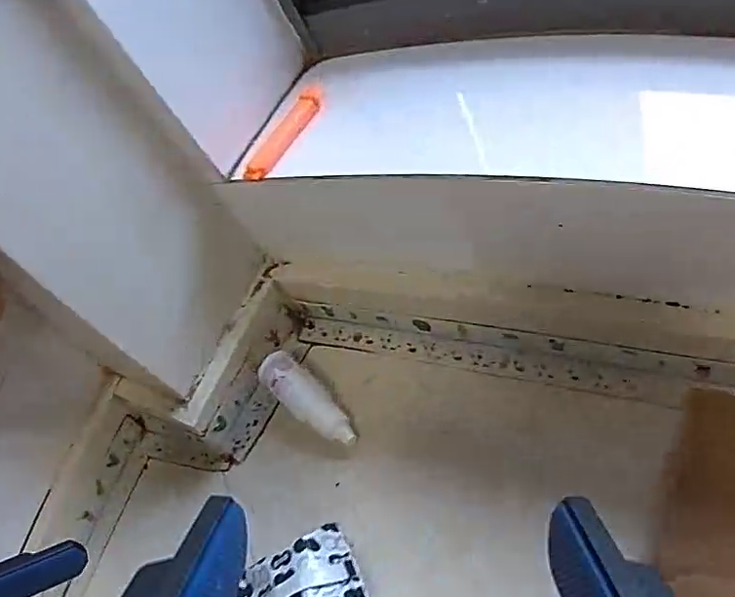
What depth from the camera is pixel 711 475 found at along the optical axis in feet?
0.732

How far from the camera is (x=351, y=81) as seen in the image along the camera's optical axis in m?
0.333

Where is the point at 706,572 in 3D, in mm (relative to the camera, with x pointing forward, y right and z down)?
(200, 140, 111)

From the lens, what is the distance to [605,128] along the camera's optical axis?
0.229 metres

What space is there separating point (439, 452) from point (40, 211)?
23.2cm

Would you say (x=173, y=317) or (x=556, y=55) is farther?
(x=173, y=317)

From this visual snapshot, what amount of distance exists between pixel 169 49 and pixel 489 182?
0.182m

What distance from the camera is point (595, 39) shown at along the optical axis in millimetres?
268

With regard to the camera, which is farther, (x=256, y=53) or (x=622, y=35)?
(x=256, y=53)

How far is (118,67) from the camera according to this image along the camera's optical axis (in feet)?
0.882

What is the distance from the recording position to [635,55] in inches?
9.81

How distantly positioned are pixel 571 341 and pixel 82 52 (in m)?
0.284

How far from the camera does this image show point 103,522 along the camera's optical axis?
0.362 m

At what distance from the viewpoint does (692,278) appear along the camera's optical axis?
0.759 feet

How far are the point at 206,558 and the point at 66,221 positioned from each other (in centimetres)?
22.3

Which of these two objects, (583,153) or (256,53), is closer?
(583,153)

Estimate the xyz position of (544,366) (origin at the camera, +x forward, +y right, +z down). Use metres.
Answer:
(0.303, 0.093, 0.035)
